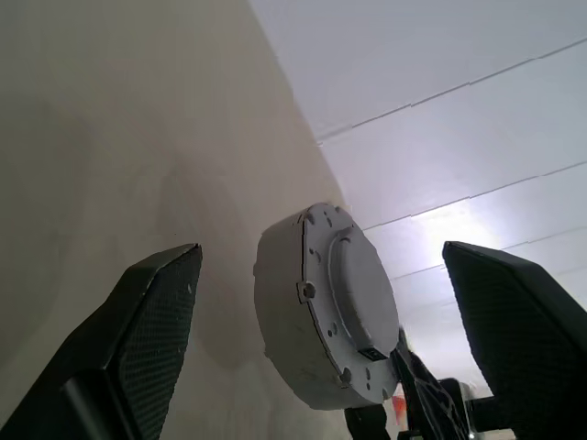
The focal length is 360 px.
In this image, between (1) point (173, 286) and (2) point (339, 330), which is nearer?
(1) point (173, 286)

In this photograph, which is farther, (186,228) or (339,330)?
(186,228)

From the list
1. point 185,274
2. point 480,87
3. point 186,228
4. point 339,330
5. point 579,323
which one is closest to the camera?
point 579,323

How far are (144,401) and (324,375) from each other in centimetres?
7.6

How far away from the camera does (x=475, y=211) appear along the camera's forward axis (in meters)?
0.83

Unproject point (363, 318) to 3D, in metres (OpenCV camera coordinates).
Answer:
(0.027, 0.038, 0.141)

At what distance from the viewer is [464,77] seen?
665 mm

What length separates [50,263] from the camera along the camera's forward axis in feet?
0.38

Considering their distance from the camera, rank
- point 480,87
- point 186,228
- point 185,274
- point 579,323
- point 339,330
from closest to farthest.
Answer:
point 579,323
point 185,274
point 339,330
point 186,228
point 480,87

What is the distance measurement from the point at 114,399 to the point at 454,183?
2.780ft

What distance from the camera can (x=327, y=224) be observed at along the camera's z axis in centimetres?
16.3

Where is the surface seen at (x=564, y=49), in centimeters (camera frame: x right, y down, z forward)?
(46.6, -30.1, 61.3)

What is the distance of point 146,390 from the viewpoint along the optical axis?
0.07 m

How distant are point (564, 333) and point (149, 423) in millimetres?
76

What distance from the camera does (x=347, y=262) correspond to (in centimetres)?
14.8

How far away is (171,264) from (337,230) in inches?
3.90

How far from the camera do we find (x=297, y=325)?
128 millimetres

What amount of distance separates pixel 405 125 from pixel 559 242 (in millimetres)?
499

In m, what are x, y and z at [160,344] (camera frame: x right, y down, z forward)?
(-0.027, 0.025, 0.072)

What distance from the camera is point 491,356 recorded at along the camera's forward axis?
81 millimetres

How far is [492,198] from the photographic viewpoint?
0.81 m

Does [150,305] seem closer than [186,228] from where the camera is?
Yes

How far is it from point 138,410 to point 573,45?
0.82m
